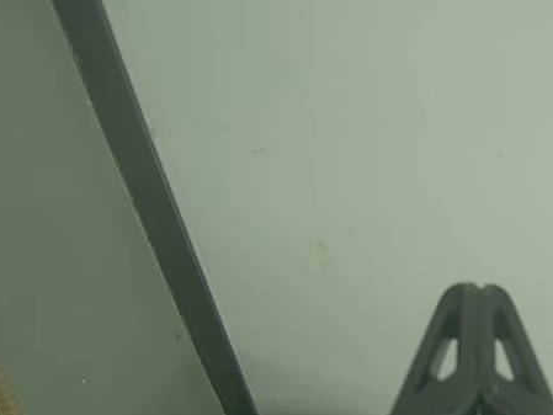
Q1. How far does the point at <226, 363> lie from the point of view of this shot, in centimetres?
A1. The depth of the point at <226, 363> is 85.7 cm.

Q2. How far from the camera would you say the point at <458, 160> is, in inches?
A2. The range from the camera to the point at <458, 160> is 24.2 in.

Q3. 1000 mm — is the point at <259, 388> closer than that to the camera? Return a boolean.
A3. true

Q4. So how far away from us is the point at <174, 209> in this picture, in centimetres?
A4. The depth of the point at <174, 209> is 78.0 cm.

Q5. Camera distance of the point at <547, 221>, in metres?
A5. The point at <547, 221> lies at roughly 0.599 m from the camera.

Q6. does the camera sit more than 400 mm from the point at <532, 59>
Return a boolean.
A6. true

